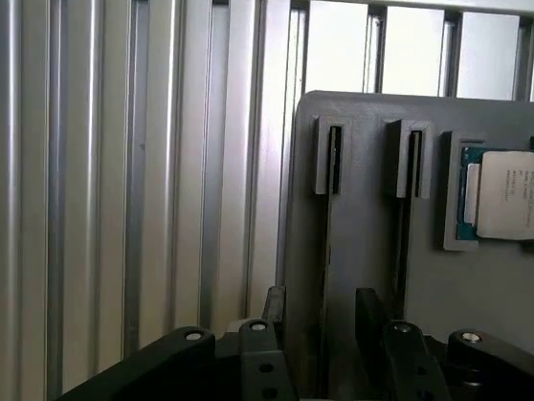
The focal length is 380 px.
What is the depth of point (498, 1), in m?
0.19
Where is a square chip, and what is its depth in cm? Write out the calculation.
Position in the image: (512, 190)
Endpoints: (511, 239), (515, 151)
Size in the image = √((515 - 511)² + (239 - 151)²) = 88 px
Actual size ≈ 4.2 cm
Distance from the camera = focal length × actual size / size in the image = 380 × 4.2 / 88 = 18.1 cm
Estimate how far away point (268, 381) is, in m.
0.08
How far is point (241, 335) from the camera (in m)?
0.10
